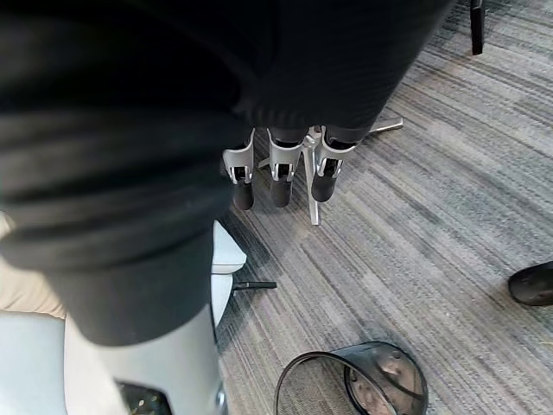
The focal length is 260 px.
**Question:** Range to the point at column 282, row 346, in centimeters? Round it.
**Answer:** 77 centimeters.

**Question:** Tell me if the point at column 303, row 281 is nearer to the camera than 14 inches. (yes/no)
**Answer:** No.

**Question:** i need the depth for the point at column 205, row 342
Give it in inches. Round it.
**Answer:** 3 inches.

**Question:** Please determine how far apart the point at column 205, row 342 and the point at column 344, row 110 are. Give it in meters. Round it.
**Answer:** 0.08 meters.

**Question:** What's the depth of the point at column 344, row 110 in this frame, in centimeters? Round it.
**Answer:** 7 centimeters.

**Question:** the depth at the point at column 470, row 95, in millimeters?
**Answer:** 547 millimeters.

